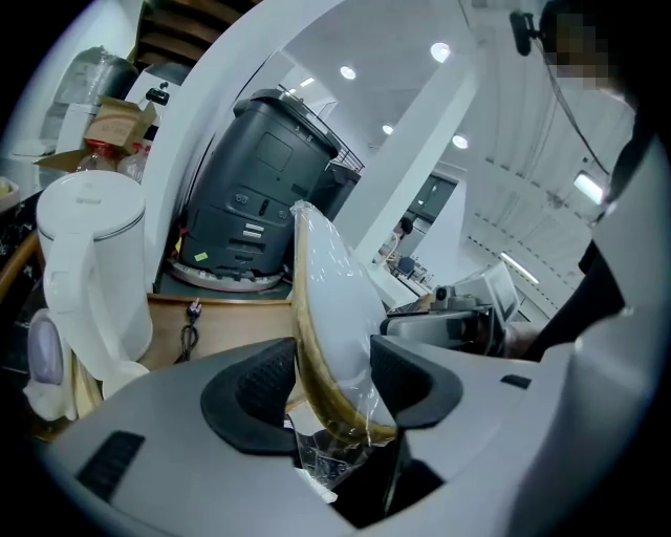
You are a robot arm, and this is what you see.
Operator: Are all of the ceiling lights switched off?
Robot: No, several ceiling lights are on.
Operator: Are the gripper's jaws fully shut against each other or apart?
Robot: Apart, partly open
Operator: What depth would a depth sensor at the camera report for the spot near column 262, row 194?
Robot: 67.1 cm or so.
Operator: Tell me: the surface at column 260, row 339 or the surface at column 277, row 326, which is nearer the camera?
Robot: The closer one is the surface at column 260, row 339.
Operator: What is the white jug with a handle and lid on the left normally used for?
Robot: It is normally used for holding and pouring liquids such as water.
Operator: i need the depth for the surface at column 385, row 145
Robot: Depth: 72.7 cm.
